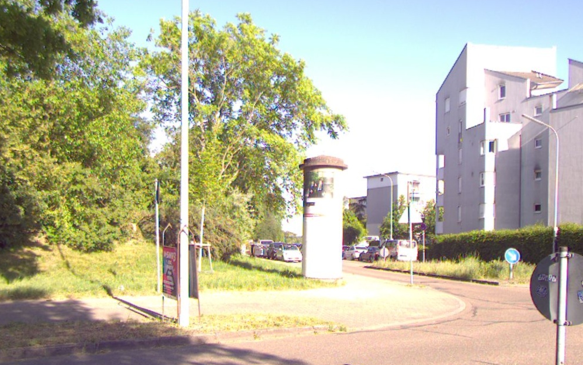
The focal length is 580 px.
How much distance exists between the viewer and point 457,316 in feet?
40.7

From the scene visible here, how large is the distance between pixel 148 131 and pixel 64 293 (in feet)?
126

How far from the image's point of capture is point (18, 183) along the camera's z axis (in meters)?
18.4

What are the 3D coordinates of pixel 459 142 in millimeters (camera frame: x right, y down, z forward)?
(15931, -3546, 57498)

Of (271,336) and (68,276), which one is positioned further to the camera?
(68,276)

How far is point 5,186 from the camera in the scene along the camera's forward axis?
729 inches

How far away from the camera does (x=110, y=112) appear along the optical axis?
21290 millimetres

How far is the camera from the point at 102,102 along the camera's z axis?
2320cm

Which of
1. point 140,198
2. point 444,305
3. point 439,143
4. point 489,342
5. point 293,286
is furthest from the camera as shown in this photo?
point 439,143

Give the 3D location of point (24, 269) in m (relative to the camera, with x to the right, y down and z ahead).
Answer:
(-8.10, 2.52, 16.65)

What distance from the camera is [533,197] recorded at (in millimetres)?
52386

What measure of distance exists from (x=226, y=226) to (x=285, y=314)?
14.7 m

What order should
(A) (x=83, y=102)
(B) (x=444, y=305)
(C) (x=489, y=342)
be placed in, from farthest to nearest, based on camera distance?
(A) (x=83, y=102)
(B) (x=444, y=305)
(C) (x=489, y=342)

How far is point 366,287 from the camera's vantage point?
699 inches

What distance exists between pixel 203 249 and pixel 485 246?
25.3 meters

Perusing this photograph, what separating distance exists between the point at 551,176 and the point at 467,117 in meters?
11.2

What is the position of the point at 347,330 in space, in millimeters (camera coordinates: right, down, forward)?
(974, 2521, 10142)

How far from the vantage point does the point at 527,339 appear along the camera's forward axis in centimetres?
943

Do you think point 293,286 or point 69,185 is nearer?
point 293,286

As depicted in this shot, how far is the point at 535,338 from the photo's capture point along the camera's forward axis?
31.7 feet

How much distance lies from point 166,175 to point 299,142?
852 cm

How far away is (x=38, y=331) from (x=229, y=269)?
12.0 m

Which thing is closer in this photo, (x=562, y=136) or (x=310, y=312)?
(x=310, y=312)
